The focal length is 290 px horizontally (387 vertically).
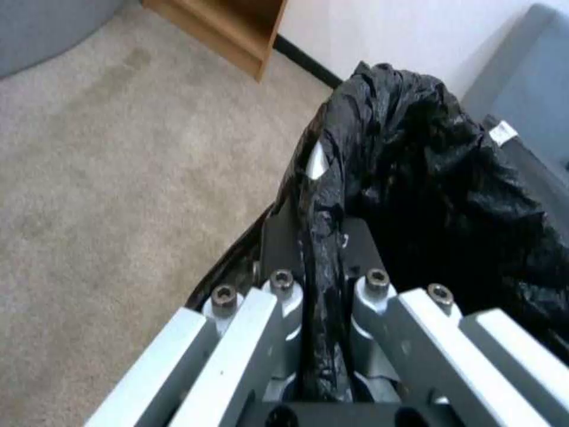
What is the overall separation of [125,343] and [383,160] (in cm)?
35.3

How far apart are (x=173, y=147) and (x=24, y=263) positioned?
11.79 inches

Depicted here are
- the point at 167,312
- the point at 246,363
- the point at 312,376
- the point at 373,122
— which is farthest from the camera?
the point at 167,312

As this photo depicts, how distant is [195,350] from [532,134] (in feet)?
4.78

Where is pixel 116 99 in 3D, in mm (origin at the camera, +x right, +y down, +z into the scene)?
(-347, -173, 590)

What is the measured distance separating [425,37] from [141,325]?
1.25m

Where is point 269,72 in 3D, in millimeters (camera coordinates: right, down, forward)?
(-54, -378, 1044)

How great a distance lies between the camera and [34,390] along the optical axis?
299 mm

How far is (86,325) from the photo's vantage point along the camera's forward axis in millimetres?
352

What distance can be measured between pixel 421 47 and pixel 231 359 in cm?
134.7

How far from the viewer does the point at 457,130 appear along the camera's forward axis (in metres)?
0.19

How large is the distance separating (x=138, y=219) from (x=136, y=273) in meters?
0.08

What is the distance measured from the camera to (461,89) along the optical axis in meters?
1.23

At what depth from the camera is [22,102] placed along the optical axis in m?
0.48

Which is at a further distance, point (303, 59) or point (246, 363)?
point (303, 59)

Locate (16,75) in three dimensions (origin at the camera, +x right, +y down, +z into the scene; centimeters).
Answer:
(-47.2, -17.9, 50.0)

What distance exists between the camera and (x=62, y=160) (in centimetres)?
45.7

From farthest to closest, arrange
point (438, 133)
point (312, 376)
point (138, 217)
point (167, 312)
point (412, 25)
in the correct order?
point (412, 25) > point (138, 217) > point (167, 312) > point (438, 133) > point (312, 376)

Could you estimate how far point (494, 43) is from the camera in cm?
114.1

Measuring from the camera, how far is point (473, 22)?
3.652 ft

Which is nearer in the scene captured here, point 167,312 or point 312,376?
point 312,376

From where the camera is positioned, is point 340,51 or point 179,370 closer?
point 179,370

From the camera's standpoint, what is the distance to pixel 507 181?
0.643 feet
